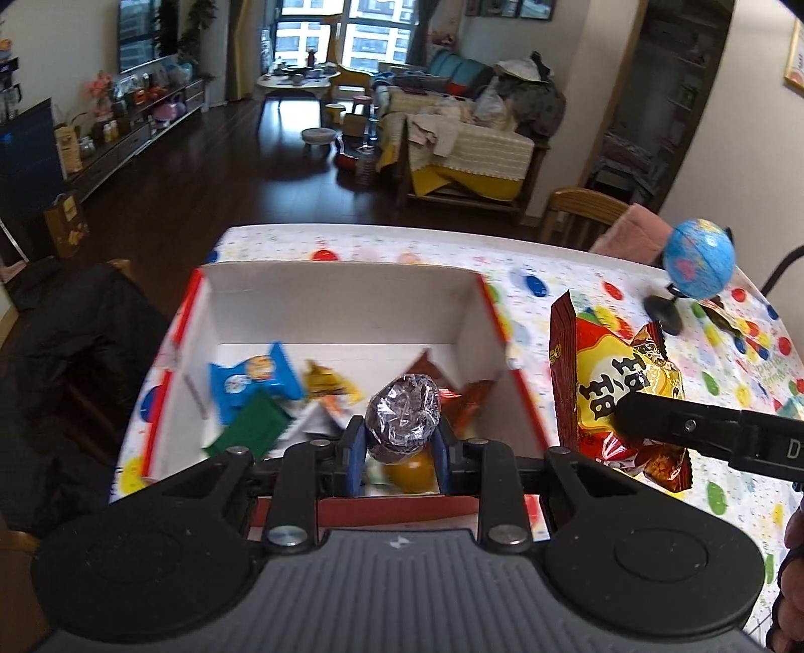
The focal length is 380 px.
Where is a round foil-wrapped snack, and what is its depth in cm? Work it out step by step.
Pixel: (402, 415)
Endpoints: (365, 422), (440, 415)
Apparent size = sqrt((440 - 365)**2 + (422 - 415)**2) = 75 px
Real size ~ 2.8 cm
Distance = focal length * real size / apparent size = 380 * 2.8 / 75 = 14.2 cm
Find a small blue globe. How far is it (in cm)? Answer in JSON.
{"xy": [696, 261], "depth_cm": 44.2}
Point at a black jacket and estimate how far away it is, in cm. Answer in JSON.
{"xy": [76, 362], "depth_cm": 36.0}
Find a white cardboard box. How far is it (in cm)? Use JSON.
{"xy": [342, 302], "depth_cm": 37.5}
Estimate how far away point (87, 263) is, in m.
1.442
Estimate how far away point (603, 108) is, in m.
1.673
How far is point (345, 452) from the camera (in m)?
0.105
